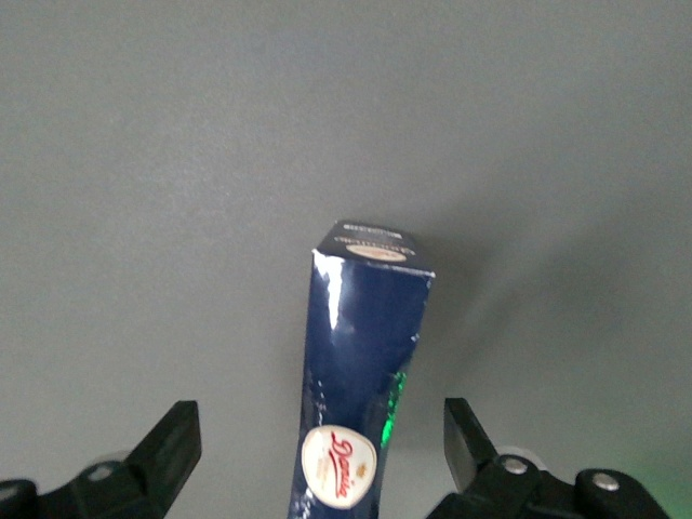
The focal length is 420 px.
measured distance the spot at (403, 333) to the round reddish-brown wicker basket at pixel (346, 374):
No round reddish-brown wicker basket in view
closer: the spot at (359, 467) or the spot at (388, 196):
The spot at (359, 467)
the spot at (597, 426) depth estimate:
9.6 inches
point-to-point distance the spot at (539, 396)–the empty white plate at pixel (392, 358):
No empty white plate visible
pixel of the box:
(363, 380)
